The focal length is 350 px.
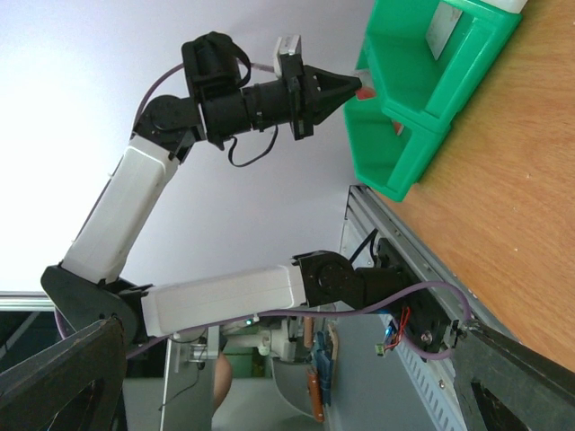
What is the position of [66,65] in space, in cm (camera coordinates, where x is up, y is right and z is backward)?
(24.5, -36.3, -57.9)

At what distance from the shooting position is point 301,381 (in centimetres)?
98.2

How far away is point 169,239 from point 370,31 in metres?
0.551

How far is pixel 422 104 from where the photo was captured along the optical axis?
367mm

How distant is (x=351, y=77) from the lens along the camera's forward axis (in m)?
0.466

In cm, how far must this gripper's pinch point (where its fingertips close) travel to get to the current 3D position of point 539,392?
5.6

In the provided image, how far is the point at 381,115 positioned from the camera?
0.532 metres

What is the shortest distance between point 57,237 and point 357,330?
624 mm

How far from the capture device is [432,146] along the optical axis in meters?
0.380

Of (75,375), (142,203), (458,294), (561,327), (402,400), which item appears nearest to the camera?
(75,375)

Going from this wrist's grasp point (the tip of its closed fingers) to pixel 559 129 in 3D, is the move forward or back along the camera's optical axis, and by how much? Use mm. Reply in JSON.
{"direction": "forward", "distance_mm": 159}

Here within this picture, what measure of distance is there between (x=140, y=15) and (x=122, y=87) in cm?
12.0

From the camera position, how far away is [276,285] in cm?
42.9

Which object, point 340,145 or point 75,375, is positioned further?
point 340,145

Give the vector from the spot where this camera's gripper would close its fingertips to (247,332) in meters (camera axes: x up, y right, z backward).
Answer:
(-0.458, -0.154, -1.353)

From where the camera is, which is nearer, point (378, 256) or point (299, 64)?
point (299, 64)

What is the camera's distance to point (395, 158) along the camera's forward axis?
0.490 meters

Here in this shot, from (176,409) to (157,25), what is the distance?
2.938 feet

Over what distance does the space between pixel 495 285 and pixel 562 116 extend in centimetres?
14.9

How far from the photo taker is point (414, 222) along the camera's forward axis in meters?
0.471

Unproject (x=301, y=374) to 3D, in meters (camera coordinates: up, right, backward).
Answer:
(-0.465, 0.047, -1.009)

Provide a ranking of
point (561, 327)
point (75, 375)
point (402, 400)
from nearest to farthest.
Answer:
1. point (75, 375)
2. point (561, 327)
3. point (402, 400)

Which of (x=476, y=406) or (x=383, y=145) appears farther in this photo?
(x=383, y=145)

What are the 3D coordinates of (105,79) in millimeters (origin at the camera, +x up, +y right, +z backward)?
(228, -306, -598)

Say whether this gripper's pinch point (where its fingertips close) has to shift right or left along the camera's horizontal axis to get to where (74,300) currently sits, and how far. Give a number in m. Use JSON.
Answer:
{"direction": "left", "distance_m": 0.231}

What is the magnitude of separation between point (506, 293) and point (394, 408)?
285 mm

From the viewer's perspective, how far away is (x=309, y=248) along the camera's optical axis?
80.7 cm
